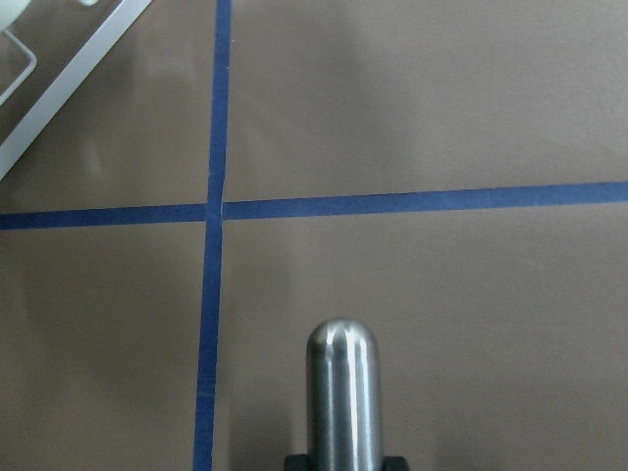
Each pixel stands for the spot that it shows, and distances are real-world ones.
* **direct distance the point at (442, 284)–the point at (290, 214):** 8 centimeters
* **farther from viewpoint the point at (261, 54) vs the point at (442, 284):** The point at (261, 54)
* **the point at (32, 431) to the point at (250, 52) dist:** 24 centimeters
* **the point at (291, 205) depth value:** 24 centimeters
